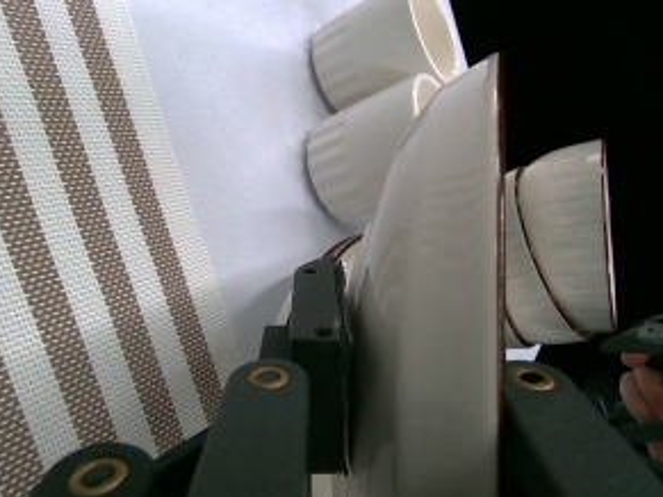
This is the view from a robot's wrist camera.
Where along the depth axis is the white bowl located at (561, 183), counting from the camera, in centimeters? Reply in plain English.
The white bowl located at (561, 183) has a depth from the camera of 26.8 cm.
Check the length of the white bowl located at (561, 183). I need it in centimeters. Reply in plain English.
The longest side of the white bowl located at (561, 183) is approximately 9.9 cm.
